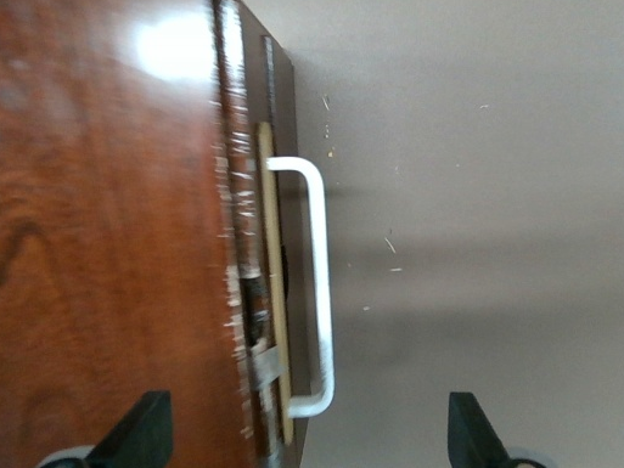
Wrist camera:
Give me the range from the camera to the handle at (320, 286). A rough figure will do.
Around 293 millimetres
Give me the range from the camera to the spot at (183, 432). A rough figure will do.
Around 257 millimetres
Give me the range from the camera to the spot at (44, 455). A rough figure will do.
Around 267 millimetres
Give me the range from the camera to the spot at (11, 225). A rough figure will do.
Around 241 millimetres
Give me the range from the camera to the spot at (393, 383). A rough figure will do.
Around 462 millimetres
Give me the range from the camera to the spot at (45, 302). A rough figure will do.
Around 248 millimetres
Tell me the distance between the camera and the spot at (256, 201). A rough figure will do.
Around 250 millimetres
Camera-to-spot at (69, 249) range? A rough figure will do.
Around 241 millimetres
